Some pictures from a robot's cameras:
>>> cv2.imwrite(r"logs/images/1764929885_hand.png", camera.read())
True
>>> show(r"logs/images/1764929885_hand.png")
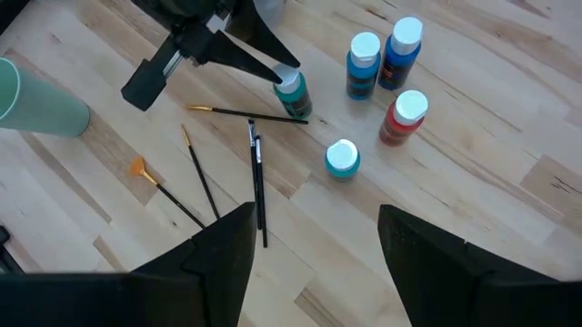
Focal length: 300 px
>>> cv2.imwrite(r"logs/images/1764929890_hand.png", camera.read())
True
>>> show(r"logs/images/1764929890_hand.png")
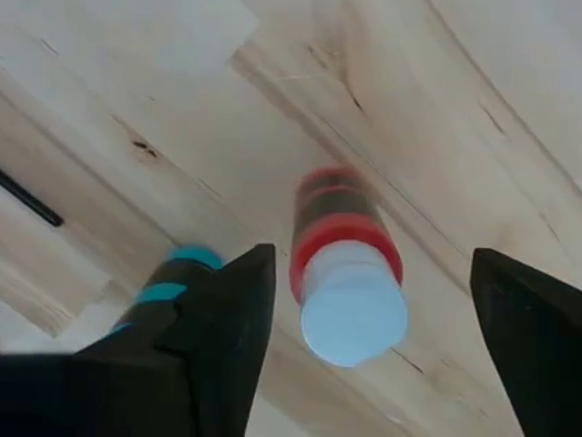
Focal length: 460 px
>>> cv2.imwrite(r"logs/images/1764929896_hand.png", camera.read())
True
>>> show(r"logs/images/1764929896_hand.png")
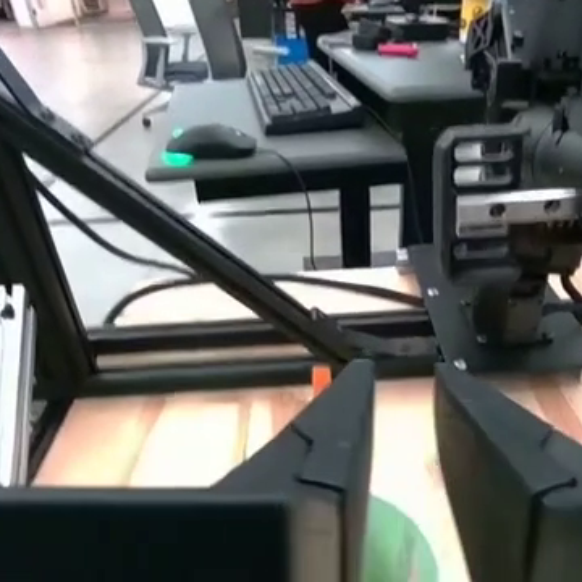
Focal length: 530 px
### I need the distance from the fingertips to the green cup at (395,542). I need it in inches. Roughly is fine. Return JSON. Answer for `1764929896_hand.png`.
{"answer_in": 5}

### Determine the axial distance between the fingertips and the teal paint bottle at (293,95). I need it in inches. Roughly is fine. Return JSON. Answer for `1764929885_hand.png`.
{"answer_in": 8}

